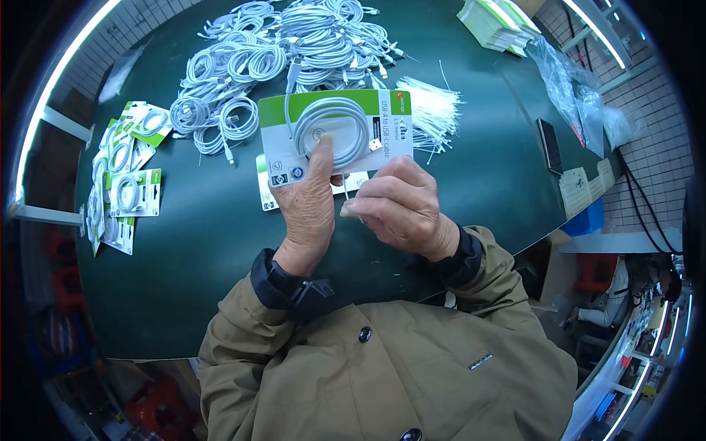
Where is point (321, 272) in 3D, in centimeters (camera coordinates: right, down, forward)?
(-5.2, 6.8, 37.2)

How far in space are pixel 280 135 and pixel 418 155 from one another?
0.263 meters

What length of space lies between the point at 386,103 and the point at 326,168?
11.0 cm

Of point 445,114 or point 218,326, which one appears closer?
point 218,326

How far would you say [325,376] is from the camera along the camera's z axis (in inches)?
8.25

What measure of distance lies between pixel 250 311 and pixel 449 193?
379 mm

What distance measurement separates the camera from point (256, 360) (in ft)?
0.878

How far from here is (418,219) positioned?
207mm

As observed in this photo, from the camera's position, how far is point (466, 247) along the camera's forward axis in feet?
0.926

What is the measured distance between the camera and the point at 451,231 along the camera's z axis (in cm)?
28.3

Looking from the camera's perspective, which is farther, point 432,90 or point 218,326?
point 432,90

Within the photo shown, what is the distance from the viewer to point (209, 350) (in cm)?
23.5

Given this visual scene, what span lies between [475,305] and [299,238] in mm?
307

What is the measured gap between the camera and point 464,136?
1.303 ft

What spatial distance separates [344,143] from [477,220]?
11.79 inches

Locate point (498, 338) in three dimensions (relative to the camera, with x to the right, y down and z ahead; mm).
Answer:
(187, 136, 222)

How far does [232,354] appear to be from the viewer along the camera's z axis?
0.245 meters

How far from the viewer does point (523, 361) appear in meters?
0.171

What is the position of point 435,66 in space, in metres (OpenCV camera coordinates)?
(0.194, -0.384, 0.403)

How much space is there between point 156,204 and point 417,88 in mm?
586
